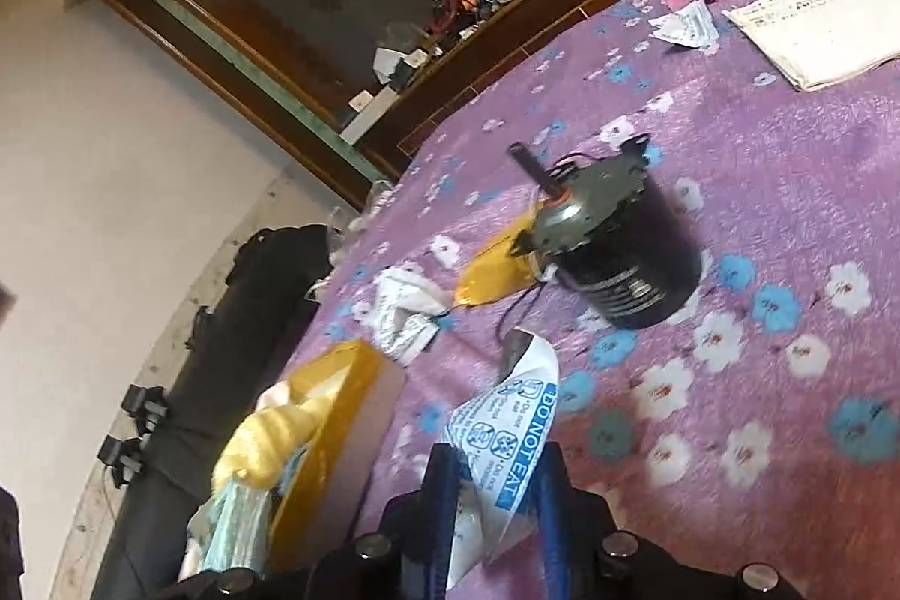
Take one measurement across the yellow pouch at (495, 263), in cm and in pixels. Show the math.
Physical size ~ 3.4 cm
Endpoints: (482, 247), (517, 291)
Apparent size = sqrt((517 - 482)**2 + (291 - 247)**2) = 56 px
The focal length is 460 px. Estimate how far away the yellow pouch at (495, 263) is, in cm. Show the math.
Distance = focal length * physical size / apparent size = 460 * 3.4 / 56 = 27.9 cm
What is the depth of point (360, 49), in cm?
136.5
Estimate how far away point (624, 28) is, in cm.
47.1
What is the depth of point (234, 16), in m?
1.18
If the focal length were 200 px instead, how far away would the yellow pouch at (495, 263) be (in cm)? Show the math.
Distance = focal length * physical size / apparent size = 200 * 3.4 / 56 = 12.1 cm
